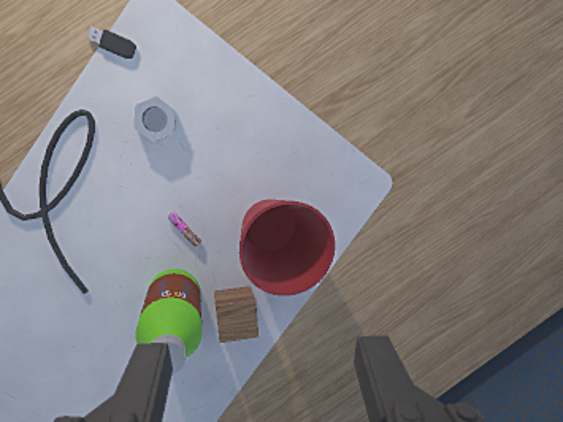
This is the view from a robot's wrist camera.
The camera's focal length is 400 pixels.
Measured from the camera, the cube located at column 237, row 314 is 42.4 centimeters away.
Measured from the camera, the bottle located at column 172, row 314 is 34.4 centimeters away.
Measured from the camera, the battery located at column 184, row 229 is 42.8 centimeters away.
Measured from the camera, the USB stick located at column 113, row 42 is 38.3 centimeters away.
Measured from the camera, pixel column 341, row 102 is 45.0 centimeters away.
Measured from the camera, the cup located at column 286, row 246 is 45.9 centimeters away.
